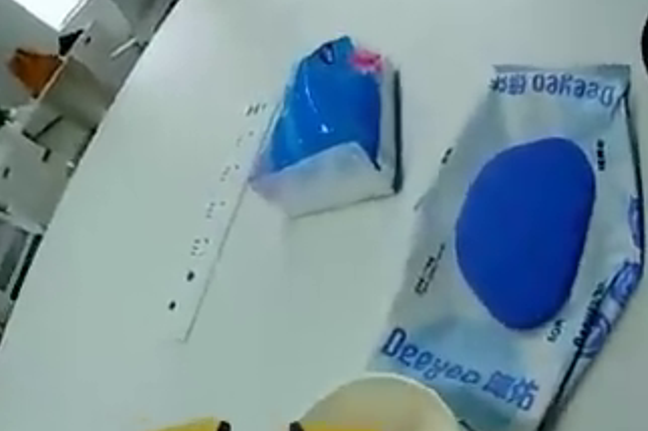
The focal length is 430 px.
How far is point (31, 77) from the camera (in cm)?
264.0
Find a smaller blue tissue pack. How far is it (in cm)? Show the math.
Position in the image: (329, 125)
Endpoints: (278, 109), (401, 160)
Span in the image = sqrt((401 - 278)^2 + (160 - 109)^2) = 133 px
Actual span: about 9.9 cm
Depth = focal length * actual span / span in the image = 430 * 9.9 / 133 = 32.0 cm
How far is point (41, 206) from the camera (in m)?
2.53
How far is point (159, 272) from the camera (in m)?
0.45
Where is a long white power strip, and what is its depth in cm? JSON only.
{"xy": [212, 222], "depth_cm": 42.7}
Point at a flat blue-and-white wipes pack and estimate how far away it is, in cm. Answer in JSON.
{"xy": [526, 246], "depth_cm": 20.0}
